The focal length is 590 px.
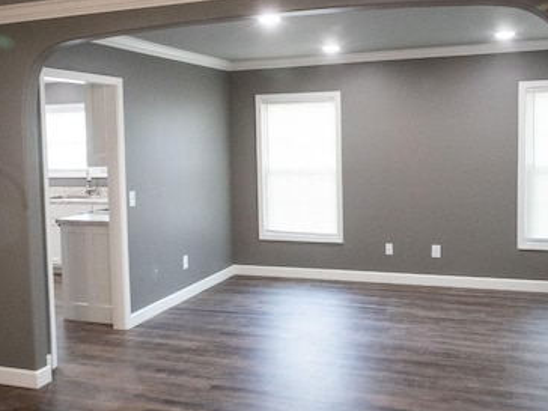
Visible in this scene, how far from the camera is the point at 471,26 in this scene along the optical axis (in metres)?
4.81

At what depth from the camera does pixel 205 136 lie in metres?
6.38

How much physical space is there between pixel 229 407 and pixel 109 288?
2.13 metres

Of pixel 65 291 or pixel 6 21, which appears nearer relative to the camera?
pixel 6 21

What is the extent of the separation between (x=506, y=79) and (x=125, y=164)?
3808 mm

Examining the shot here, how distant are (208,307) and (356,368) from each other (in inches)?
78.2

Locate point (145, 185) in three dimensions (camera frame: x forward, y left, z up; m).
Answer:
(5.35, 1.17, 0.18)

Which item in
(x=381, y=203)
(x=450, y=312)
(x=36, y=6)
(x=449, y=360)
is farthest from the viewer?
(x=381, y=203)

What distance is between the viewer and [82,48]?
4.49 m

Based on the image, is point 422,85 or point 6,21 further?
point 422,85

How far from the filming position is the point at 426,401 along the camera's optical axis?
142 inches

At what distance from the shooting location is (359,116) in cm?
642

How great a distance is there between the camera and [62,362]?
14.4ft

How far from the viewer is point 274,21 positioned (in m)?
4.33

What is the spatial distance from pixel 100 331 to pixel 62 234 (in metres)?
1.00

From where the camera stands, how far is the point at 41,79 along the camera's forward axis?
12.8 ft

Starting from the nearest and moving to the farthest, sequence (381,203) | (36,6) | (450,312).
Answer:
(36,6)
(450,312)
(381,203)

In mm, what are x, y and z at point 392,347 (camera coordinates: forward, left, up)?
(4543, -891, -1062)

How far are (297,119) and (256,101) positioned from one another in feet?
1.72

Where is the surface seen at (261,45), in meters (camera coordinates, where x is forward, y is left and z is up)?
(5.54, 0.12, 1.53)

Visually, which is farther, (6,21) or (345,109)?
(345,109)

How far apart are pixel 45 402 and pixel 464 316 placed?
3.46m

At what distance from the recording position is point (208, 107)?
643 cm
